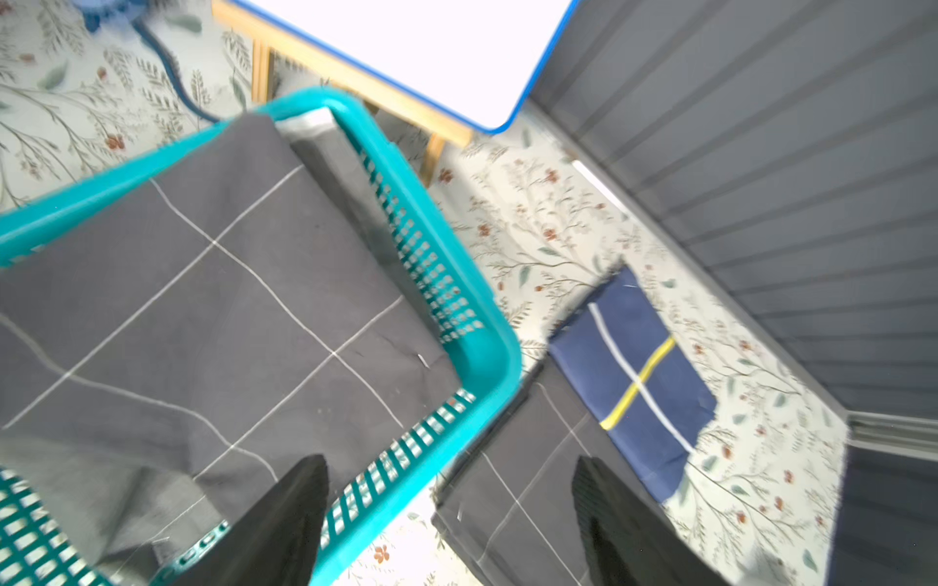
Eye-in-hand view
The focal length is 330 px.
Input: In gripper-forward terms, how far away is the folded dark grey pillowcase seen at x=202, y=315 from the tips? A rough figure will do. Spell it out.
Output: twelve centimetres
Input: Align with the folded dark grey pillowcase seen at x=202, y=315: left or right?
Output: left
